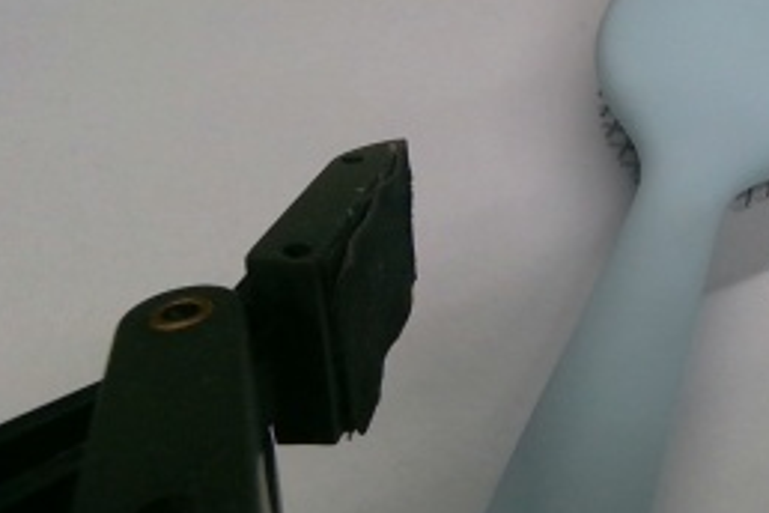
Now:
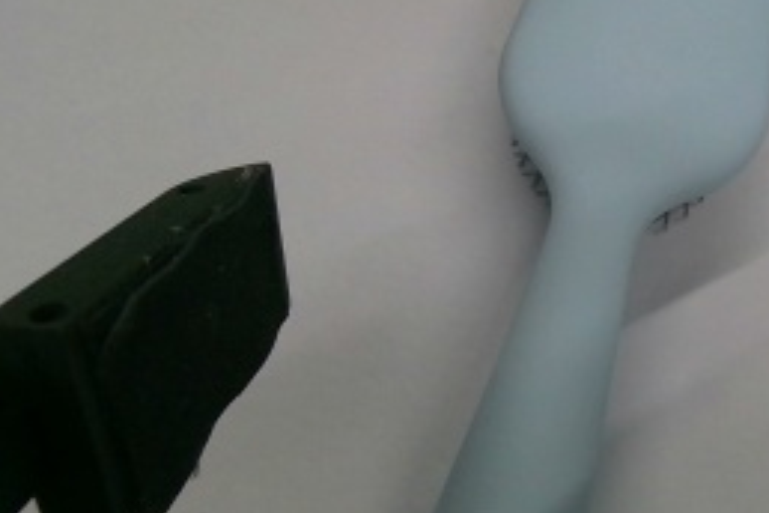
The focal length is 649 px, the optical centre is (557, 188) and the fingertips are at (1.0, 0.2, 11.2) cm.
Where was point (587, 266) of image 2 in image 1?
[674, 230]
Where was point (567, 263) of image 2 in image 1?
[655, 227]
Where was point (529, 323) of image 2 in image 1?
[616, 280]
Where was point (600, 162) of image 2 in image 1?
[691, 132]
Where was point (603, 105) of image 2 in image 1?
[697, 78]
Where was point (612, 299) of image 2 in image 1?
[695, 259]
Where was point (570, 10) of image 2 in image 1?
out of view
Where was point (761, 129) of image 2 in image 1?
out of view
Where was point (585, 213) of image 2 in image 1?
[672, 179]
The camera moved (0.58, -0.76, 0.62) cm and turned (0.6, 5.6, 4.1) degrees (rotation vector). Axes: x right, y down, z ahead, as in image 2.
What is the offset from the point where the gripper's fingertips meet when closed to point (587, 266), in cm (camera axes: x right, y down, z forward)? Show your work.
Match in image 1: (674, 230)
Lens distortion: small
Without the rotation = (674, 230) rotated by (-0.6, -5.6, -4.1) degrees = (612, 230)
Shift in y = 230 - 266 = -36 px
Pixels from centre = 230 - 188 = 42 px
Depth = (focal length * move down - pixels from centre * move ahead) / shift = (649 * (-0.76) - 42 * 0.62) / (-36) = (-493.24 - 26.04) / (-36) = -519.28 / (-36) = 14.4 cm
Right of the camera = (x - centre x) * depth / focal length = (587 - 557) * 14.4 / 649 = 0.7 cm
Down from the camera = (y - centre y) * depth / focal length = (266 - 188) * 14.4 / 649 = 1.7 cm
Offset = (right, down, depth) - fingertips = (0.7, 1.7, 14.4) - (1.0, 0.2, 11.2) = (-0.3, 1.5, 3.2) cm
Is that point where the fingertips would close? no
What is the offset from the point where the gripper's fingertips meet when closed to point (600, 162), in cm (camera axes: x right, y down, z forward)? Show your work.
Match in image 1: (691, 132)
Lens distortion: small
Without the rotation = (691, 132) rotated by (-0.6, -5.6, -4.1) degrees = (622, 133)
Shift in y = 133 - 162 = -29 px
Pixels from centre = 133 - 188 = -55 px
Depth = (focal length * move down - pixels from centre * move ahead) / shift = (649 * (-0.76) - (-55) * 0.62) / (-29) = (-493.24 - (-34.1)) / (-29) = -459.14 / (-29) = 15.8 cm
Right of the camera = (x - centre x) * depth / focal length = (600 - 557) * 15.8 / 649 = 1.0 cm
Down from the camera = (y - centre y) * depth / focal length = (162 - 188) * 15.8 / 649 = -0.6 cm
Offset = (right, down, depth) - fingertips = (1.0, -0.6, 15.8) - (1.0, 0.2, 11.2) = (0.0, -0.8, 4.6) cm
Is that point where the fingertips would close? no
